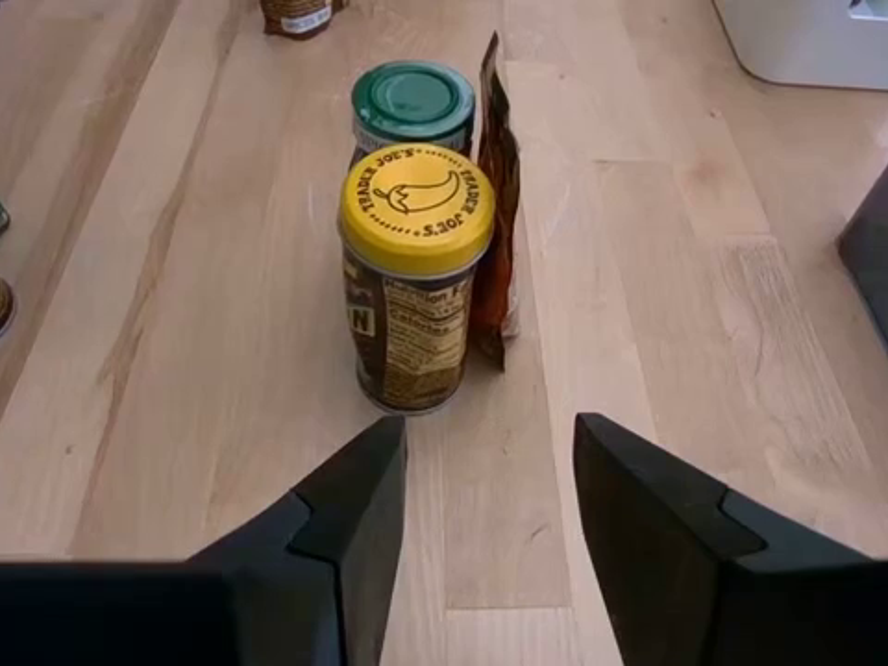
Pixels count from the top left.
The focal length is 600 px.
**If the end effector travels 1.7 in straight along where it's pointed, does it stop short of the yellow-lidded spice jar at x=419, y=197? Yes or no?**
yes

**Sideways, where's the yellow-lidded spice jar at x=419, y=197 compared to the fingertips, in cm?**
left 1.5

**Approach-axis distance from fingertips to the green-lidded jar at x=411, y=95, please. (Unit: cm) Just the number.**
13.4

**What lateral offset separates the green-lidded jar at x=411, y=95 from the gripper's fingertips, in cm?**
left 1.8

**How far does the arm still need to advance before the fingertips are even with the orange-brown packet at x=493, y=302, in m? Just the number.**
0.117

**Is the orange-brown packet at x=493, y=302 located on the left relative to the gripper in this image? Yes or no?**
no

